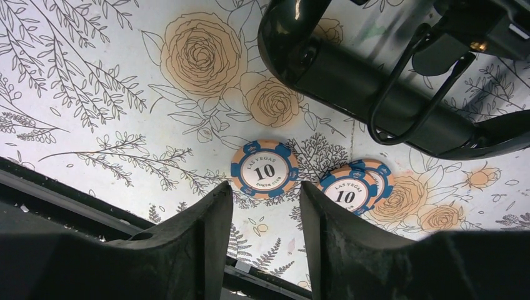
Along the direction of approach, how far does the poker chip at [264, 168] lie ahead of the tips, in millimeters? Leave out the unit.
14

